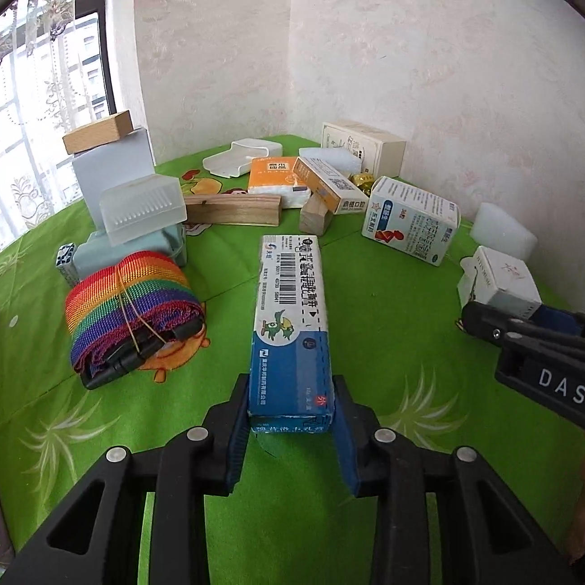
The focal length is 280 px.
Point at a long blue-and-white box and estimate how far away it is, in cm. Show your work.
Pixel: (290, 324)
Endpoints: (253, 333), (327, 333)
Span in the image = 327 - 253 = 74 px
Actual span ~ 3.2 cm
Depth = focal length * actual span / span in the image = 280 * 3.2 / 74 = 12.1 cm
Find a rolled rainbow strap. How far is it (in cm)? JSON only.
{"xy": [128, 306], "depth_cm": 11.6}
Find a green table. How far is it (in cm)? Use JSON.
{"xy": [384, 293], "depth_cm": 17.1}
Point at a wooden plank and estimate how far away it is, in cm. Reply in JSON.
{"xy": [233, 210], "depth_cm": 20.6}
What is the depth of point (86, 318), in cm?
11.3
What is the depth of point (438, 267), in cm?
19.0
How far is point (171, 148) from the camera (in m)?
0.317
